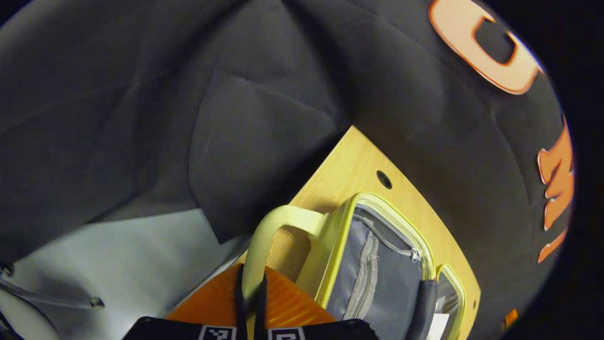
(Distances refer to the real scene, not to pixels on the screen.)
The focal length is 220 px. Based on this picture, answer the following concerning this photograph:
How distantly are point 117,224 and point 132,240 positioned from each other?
0.375ft

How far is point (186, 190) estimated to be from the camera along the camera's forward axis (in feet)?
2.432

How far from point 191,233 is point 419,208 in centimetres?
91.5

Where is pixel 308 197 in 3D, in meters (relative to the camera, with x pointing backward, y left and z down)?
(-0.308, -0.010, 0.045)

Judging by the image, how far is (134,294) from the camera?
0.517 metres

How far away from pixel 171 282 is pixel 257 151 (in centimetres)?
71.3

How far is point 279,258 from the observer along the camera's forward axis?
0.644 ft

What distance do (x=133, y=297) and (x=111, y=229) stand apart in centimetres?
35.9

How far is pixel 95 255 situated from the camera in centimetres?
49.7

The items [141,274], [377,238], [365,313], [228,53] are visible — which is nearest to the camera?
[365,313]

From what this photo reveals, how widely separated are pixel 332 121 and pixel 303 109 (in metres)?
0.095

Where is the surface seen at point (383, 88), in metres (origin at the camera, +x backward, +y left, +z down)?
(-0.493, -0.221, -0.236)

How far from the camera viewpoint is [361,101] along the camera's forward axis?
0.554 m

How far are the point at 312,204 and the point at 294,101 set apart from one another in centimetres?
38.3

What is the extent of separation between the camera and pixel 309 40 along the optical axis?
44.9 cm

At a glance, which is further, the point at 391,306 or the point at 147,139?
the point at 147,139

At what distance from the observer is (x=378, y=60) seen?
0.441 m

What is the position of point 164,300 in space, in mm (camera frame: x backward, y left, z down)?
(-583, 530, 614)

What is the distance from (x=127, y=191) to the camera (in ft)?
1.751

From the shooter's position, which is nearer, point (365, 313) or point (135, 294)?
point (365, 313)

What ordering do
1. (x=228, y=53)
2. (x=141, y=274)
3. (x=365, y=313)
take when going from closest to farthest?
1. (x=365, y=313)
2. (x=228, y=53)
3. (x=141, y=274)

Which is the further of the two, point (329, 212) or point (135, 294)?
point (135, 294)

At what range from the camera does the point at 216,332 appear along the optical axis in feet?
0.174
